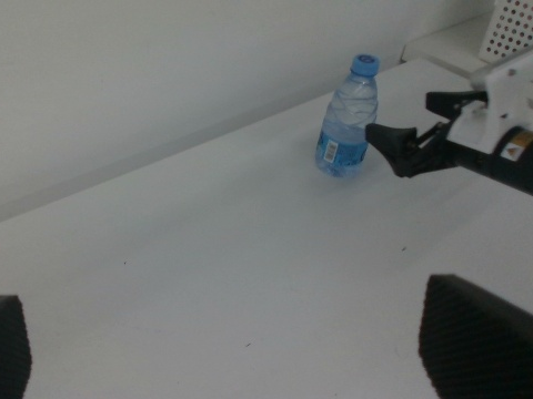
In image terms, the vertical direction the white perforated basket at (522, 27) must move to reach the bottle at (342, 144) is down.
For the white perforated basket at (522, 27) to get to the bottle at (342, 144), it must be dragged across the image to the left.
